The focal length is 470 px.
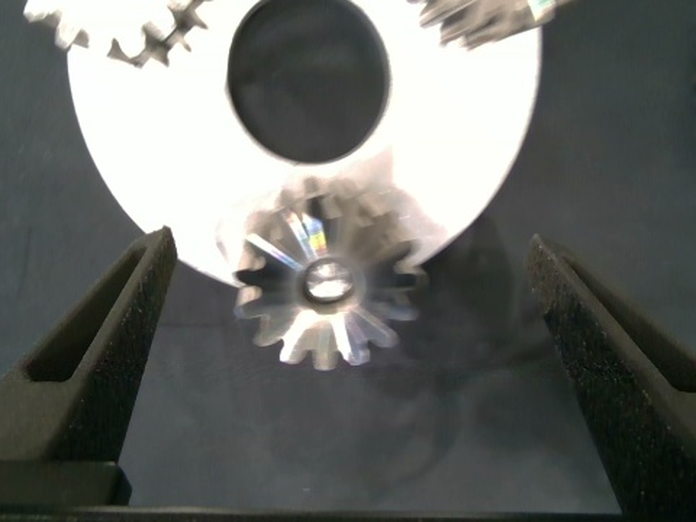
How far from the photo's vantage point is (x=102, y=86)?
13.2cm

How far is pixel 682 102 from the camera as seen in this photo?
0.559 feet

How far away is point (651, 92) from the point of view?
16.7cm

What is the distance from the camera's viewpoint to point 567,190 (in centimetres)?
17.3

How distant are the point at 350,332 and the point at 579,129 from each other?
112mm

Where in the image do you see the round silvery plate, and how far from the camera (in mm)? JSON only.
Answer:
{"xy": [168, 160], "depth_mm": 141}

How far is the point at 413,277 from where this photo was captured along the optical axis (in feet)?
0.378

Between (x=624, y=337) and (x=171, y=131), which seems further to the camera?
(x=171, y=131)

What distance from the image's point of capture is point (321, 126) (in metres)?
0.151

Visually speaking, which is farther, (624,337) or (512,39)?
(512,39)

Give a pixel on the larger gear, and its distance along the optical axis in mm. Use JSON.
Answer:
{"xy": [326, 283], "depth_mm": 116}

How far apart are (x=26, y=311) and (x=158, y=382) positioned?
5.2 centimetres

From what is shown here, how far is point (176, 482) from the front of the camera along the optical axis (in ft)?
0.602

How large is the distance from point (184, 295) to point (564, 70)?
14.9cm

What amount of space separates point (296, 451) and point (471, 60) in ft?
0.512

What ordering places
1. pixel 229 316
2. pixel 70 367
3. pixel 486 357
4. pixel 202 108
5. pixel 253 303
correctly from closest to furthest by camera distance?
pixel 70 367 < pixel 253 303 < pixel 202 108 < pixel 229 316 < pixel 486 357

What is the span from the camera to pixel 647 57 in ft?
0.537

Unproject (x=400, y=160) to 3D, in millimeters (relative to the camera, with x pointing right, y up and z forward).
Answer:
(17, 33, 154)

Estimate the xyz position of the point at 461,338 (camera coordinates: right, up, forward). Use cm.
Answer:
(4.3, -3.0, 18.4)
